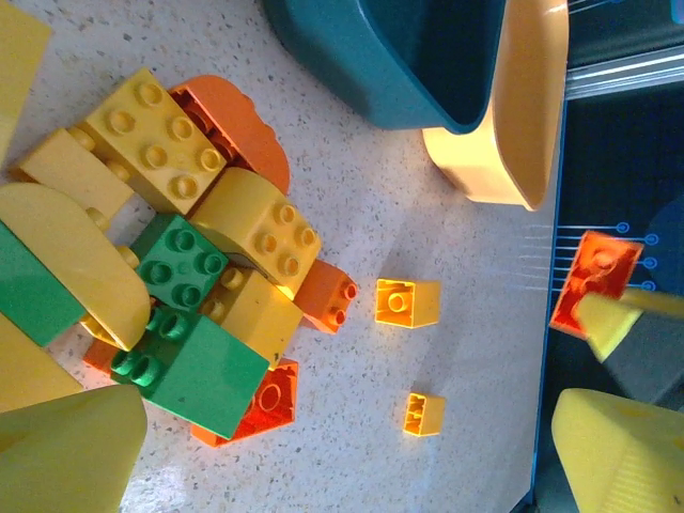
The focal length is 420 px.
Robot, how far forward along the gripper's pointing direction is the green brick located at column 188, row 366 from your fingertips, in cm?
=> 3.8 centimeters
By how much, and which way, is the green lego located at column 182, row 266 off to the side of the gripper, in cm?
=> left 6.7 centimeters
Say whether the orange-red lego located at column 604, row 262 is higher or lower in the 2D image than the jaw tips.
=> higher
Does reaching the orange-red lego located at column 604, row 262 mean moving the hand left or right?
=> right
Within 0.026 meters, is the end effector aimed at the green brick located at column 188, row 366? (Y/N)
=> N
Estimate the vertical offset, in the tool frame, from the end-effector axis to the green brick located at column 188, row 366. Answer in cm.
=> down 2.3 centimeters
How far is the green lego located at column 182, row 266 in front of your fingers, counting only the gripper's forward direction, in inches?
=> 3.1 inches
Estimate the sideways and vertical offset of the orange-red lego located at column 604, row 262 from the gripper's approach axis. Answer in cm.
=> right 16.3 centimeters, down 5.1 centimeters
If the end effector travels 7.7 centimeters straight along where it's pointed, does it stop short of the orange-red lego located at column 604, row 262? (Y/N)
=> Y
